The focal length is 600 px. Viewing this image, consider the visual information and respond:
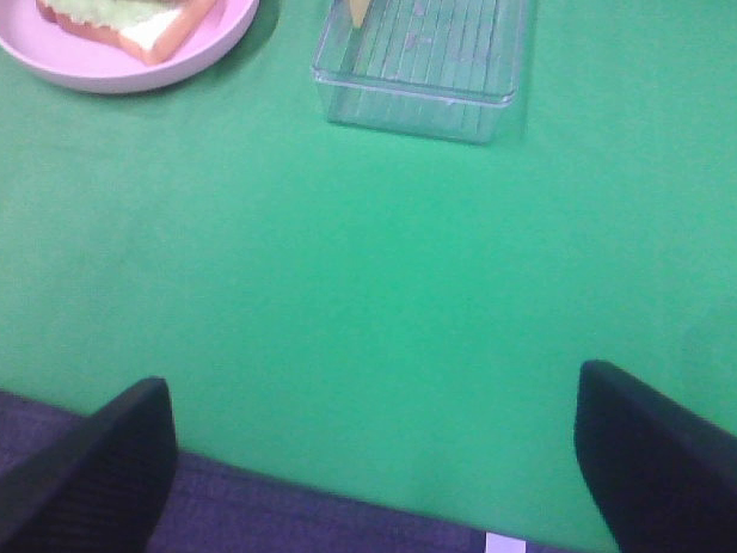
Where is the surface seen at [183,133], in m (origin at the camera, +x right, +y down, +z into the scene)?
(-0.131, -0.101, 0.420)

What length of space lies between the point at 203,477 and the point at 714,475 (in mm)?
282

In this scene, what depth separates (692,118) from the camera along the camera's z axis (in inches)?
16.72

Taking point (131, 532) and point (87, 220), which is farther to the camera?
point (87, 220)

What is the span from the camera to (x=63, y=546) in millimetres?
80

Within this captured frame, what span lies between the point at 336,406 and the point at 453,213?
0.15 meters

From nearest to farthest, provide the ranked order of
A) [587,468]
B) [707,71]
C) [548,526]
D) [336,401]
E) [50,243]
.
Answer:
[587,468] < [548,526] < [336,401] < [50,243] < [707,71]

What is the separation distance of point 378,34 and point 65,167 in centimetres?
24.9

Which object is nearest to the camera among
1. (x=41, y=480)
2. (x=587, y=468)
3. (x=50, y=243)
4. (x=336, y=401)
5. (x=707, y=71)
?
(x=41, y=480)

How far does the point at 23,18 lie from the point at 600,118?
1.449ft

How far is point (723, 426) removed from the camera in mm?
325

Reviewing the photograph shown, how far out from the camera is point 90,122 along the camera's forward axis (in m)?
0.42

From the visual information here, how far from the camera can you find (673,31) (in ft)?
1.53

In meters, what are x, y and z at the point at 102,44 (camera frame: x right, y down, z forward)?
(-0.202, -0.176, 0.451)

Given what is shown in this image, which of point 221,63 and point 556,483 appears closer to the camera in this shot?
point 556,483

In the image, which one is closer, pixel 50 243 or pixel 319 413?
pixel 319 413

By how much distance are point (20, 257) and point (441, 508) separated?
292mm

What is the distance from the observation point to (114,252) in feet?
1.24

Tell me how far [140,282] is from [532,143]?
27.5cm

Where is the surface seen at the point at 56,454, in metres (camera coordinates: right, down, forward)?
(-0.045, 0.026, 0.089)

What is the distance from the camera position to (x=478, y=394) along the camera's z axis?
1.094ft

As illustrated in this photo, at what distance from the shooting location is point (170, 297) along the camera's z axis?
0.36 meters

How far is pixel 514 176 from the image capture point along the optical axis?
1.319ft
